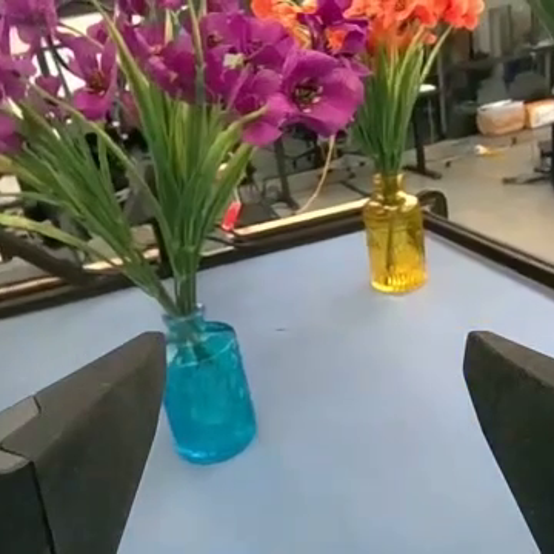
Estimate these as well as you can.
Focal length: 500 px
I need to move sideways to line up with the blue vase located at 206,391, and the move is 61 millimeters left.
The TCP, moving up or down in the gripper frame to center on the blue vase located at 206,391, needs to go 141 millimeters down.
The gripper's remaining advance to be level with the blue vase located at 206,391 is 195 millimeters.
